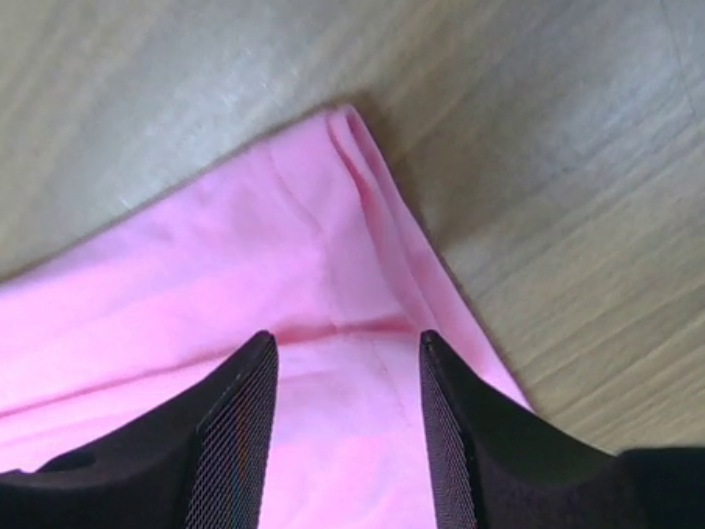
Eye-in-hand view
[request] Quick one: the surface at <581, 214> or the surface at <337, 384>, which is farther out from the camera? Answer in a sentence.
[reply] The surface at <337, 384> is more distant.
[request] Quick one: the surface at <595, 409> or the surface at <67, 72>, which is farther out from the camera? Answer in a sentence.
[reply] The surface at <595, 409> is more distant.
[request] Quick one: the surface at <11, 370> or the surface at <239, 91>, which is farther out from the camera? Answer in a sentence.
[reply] The surface at <11, 370> is more distant.
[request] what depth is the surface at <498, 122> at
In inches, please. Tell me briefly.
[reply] 6.1 inches or so.
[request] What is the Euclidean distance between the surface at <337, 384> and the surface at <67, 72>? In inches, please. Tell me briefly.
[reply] Close to 4.7 inches.
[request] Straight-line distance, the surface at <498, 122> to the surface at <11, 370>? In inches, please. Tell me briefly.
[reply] Estimated: 7.2 inches.
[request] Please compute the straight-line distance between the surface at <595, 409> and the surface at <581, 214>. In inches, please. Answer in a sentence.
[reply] They're about 2.7 inches apart.
